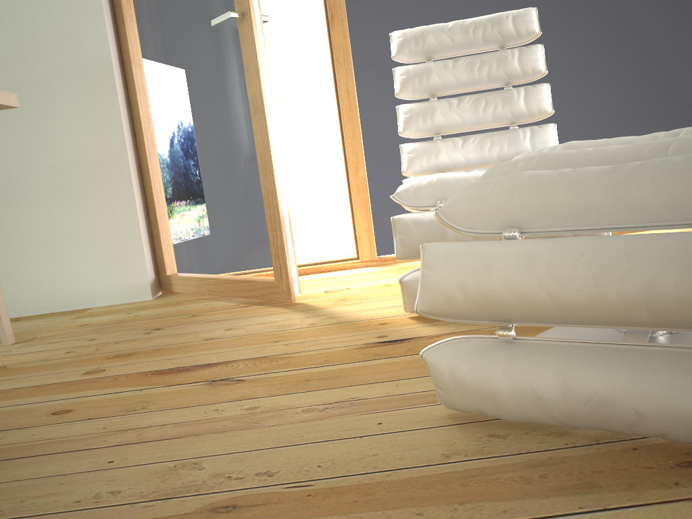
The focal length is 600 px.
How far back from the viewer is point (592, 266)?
808 mm

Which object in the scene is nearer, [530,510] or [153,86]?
[530,510]

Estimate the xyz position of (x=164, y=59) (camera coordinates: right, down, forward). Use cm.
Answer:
(-74, -74, 243)

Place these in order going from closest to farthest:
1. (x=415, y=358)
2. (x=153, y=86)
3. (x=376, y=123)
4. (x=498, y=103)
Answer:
(x=415, y=358), (x=498, y=103), (x=153, y=86), (x=376, y=123)

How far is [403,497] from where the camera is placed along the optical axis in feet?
2.60

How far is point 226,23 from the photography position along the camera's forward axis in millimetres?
2107

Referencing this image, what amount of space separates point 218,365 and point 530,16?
1705mm

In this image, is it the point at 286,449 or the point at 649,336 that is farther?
the point at 649,336

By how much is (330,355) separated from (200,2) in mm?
1456

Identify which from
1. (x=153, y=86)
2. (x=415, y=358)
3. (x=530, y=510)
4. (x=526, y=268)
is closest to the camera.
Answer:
(x=530, y=510)

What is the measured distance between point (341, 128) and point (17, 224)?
1.48 metres

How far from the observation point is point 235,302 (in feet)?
7.62

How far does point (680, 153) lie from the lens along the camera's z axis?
3.19 ft

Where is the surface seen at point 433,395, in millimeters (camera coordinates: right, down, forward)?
(165, 290, 1128)

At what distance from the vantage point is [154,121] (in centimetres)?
257

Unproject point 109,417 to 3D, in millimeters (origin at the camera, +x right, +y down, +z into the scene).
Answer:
(-490, 364, 1240)

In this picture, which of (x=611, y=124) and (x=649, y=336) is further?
(x=611, y=124)

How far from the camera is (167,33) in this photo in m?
2.38

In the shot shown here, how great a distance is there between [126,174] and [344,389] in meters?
1.76

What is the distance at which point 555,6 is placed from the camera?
105 inches

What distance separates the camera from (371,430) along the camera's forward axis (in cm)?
101

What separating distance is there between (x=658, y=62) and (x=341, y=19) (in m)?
1.43

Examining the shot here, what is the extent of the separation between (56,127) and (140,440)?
1.90 meters
